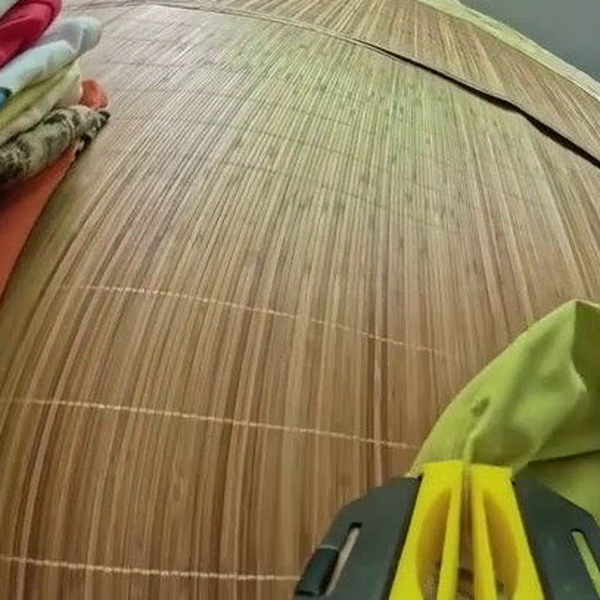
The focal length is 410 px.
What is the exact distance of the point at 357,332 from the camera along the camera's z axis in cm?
25.8

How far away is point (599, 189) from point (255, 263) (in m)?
0.580

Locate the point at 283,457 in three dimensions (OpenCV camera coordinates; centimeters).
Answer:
(-1.0, 7.4, 19.6)

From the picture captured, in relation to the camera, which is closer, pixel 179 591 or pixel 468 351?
pixel 179 591

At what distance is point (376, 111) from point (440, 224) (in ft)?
0.622

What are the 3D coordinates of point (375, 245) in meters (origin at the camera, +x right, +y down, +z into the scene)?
(0.053, -0.041, 0.316)

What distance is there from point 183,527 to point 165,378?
7.5 centimetres

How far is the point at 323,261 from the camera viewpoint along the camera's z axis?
0.290 m

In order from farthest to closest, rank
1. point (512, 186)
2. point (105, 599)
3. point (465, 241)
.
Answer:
point (512, 186), point (465, 241), point (105, 599)

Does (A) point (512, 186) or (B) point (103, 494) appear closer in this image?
(B) point (103, 494)

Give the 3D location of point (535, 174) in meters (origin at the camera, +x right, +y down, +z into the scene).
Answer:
(0.281, -0.185, 0.495)

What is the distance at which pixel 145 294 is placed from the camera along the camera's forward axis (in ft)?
0.811

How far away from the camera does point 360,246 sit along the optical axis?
12.23 inches

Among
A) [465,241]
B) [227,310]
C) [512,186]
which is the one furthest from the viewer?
[512,186]

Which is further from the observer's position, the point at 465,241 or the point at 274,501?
the point at 465,241

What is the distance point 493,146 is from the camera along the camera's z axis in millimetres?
505

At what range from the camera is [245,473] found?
7.38 inches

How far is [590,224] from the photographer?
468 mm

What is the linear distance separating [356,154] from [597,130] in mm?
752

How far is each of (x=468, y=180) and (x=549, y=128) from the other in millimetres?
360

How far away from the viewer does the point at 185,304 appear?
0.808ft

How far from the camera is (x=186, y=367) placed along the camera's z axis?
0.220 meters

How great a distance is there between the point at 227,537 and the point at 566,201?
54.4 cm
